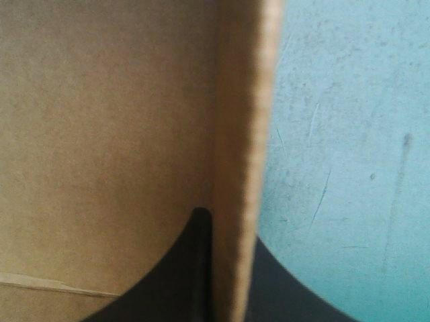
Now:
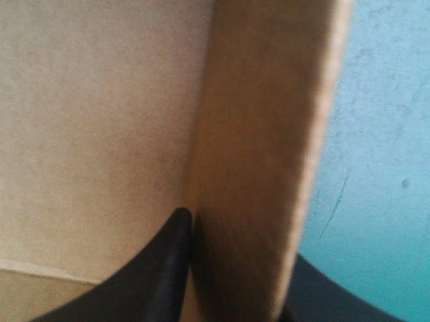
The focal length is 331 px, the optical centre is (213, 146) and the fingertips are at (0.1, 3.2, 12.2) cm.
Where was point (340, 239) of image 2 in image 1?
[328, 220]
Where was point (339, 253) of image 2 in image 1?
[327, 232]
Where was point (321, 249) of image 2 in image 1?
[314, 230]
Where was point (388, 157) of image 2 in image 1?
[357, 158]
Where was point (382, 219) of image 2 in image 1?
[358, 204]
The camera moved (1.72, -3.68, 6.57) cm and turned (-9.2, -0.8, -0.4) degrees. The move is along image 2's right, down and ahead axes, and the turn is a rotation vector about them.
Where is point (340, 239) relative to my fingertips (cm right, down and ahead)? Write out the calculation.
Match in image 1: (328, 220)
Lens distortion: small
Corrected for the turn = (328, 220) rotated by (9.2, 0.8, 0.4) degrees = (330, 167)
Parallax in y = 167 - 239 = -72 px
Pixels from centre = 167 - 146 = 21 px
Depth = (focal length × move down - pixels from centre × move ahead) / parallax = (331 × (-3.68) - 21 × 6.57) / (-72) = (-1218.08 - 137.97) / (-72) = -1356.05 / (-72) = 18.8 cm
Right of the camera = (x - centre x) × depth / focal length = (340 - 213) × 18.8 / 331 = 7.2 cm
Down from the camera = (y - centre y) × depth / focal length = (239 - 146) × 18.8 / 331 = 5.3 cm
From the fingertips = (right, down, depth) - fingertips = (7.2, 5.3, 18.8) - (0.1, 3.2, 12.2) = (7.1, 2.1, 6.6) cm
Is that point where the fingertips would close? no
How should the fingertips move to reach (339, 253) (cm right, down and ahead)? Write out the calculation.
Match in image 1: (327, 232)
Lens distortion: small
Corrected for the turn = (327, 232) rotated by (9.2, 0.8, 0.4) degrees = (328, 178)
Parallax in y = 178 - 253 = -75 px
Pixels from centre = 178 - 146 = 32 px
Depth = (focal length × move down - pixels from centre × move ahead) / parallax = (331 × (-3.68) - 32 × 6.57) / (-75) = (-1218.08 - 210.24) / (-75) = -1428.32 / (-75) = 19.0 cm
Right of the camera = (x - centre x) × depth / focal length = (339 - 213) × 19.0 / 331 = 7.2 cm
Down from the camera = (y - centre y) × depth / focal length = (253 - 146) × 19.0 / 331 = 6.1 cm
From the fingertips = (right, down, depth) - fingertips = (7.2, 6.1, 19.0) - (0.1, 3.2, 12.2) = (7.1, 2.9, 6.8) cm
Is that point where the fingertips would close? no
